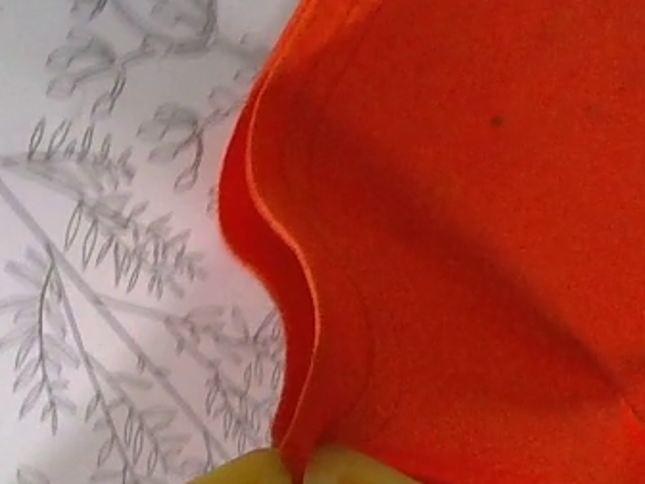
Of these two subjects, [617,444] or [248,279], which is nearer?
[248,279]

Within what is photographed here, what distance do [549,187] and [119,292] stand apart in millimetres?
108

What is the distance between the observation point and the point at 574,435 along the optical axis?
0.20 meters

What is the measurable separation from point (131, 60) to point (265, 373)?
0.08 meters

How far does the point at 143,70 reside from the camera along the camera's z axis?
0.16 metres

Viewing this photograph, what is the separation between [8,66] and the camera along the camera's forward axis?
0.15 metres

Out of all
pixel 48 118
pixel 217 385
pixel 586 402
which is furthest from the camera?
pixel 586 402

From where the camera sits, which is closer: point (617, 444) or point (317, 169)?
point (317, 169)

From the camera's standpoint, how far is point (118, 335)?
167mm

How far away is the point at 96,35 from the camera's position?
15.3 cm

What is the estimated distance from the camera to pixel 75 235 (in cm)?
16.0

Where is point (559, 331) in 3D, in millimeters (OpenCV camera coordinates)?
(61, 23, 198)

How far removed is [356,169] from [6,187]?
7.8 cm

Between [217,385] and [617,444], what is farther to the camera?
[617,444]

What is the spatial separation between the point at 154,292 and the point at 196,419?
0.106ft

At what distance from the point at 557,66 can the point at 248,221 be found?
85 mm

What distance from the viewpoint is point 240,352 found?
0.18 metres

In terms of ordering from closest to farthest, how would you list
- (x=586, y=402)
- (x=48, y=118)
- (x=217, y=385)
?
1. (x=48, y=118)
2. (x=217, y=385)
3. (x=586, y=402)

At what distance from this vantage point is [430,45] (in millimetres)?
174

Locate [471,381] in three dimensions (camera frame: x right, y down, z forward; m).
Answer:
(0.036, 0.034, 0.186)

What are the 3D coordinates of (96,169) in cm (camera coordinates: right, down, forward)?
(-4.9, -1.6, 15.9)

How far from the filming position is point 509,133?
18.4 centimetres

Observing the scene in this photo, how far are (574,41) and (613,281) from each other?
6.3 centimetres
